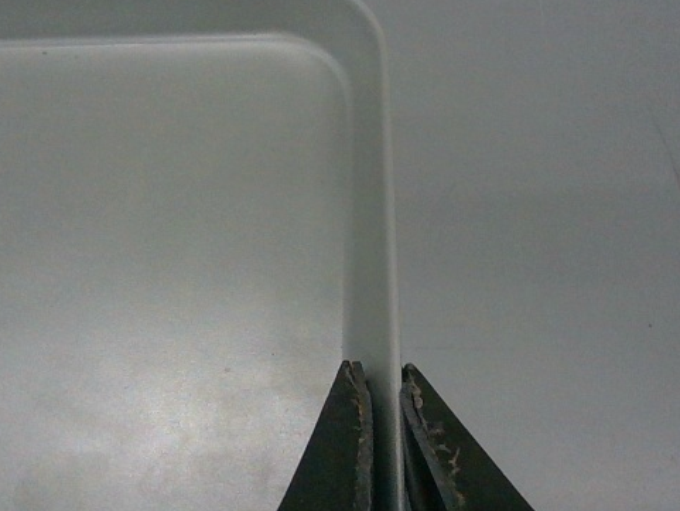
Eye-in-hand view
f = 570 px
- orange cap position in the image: Not in frame.
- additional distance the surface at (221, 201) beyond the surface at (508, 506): 6.0 cm.
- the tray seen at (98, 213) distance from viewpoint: 12.6 cm.
